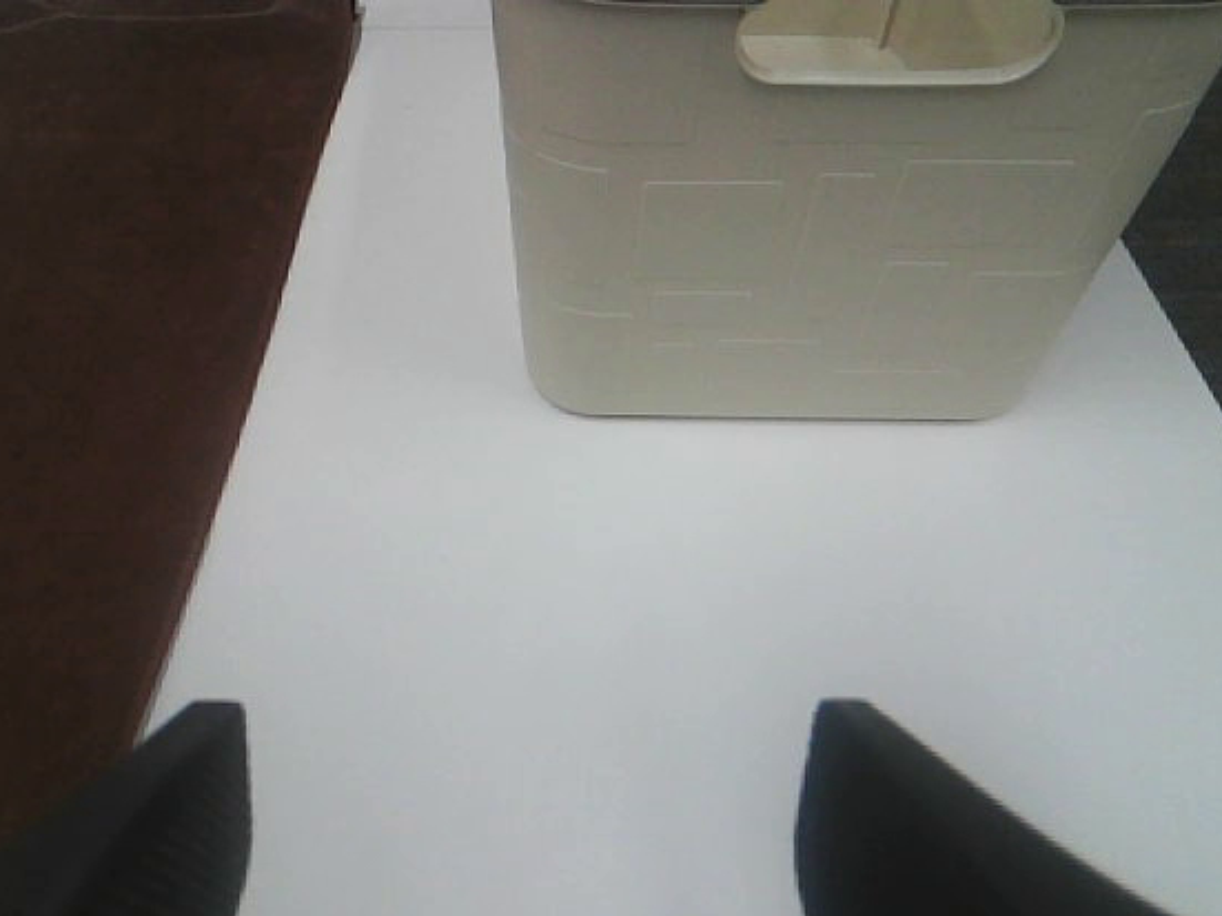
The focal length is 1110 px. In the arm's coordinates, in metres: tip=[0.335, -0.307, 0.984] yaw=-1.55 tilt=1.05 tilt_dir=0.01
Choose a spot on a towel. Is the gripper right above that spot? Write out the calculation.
Towel: at (38, 402)
Spot straight below the gripper: below the picture
Offset right in the picture ≈ -0.194 m
Offset up in the picture ≈ 0.282 m
Picture right, in the arm's axes = (cos(yaw), sin(yaw)) = (cos(-1.55), sin(-1.55)) = (0.021, -1.000)
Picture up, in the arm's axes = (-sin(yaw), cos(yaw)) = (1.000, 0.021)
Move = offset right · picture right + offset up · picture up = -0.194 · (0.021, -1.000) + 0.282 · (1.000, 0.021) = (0.278, 0.200) m
Goal = tip + move = (0.335, -0.307) + (0.278, 0.200) = (0.613, -0.107) m
Distance to move = √(0.278² + 0.200²) = 0.342 m
Lined up (within 0.02 m)? 0.342 ≥ 0.02, so no
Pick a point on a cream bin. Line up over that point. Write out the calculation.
Cream bin: at (812, 220)
Spot straight below the gripper: below the picture
Offset right in the picture ≈ 0.104 m
Offset up in the picture ≈ 0.256 m
Picture right, in the arm's axes = (cos(yaw), sin(yaw)) = (cos(-1.55), sin(-1.55)) = (0.021, -1.000)
Picture up, in the arm's axes = (-sin(yaw), cos(yaw)) = (1.000, 0.021)
Move = offset right · picture right + offset up · picture up = 0.104 · (0.021, -1.000) + 0.256 · (1.000, 0.021) = (0.258, -0.099) m
Goal = tip + move = (0.335, -0.307) + (0.258, -0.099) = (0.593, -0.406) m
Distance to move = √(0.258² + (-0.099)²) = 0.276 m
Lined up before moving (within 0.02 m)? 0.276 ≥ 0.02, so no
